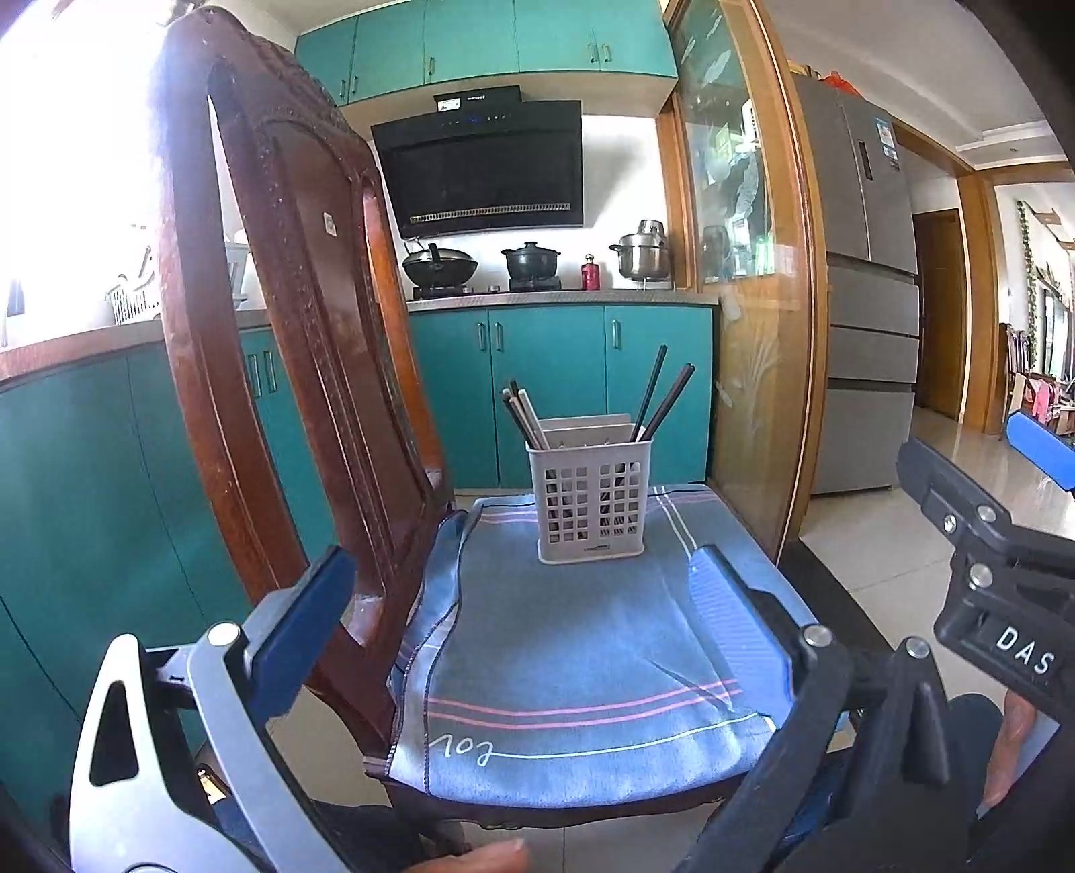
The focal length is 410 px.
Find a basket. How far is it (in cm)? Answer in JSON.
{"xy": [591, 483], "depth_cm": 46.8}
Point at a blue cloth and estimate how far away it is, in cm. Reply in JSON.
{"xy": [565, 686], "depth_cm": 30.6}
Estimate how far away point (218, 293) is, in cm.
16.4
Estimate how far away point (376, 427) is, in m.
0.382
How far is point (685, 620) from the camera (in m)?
0.366
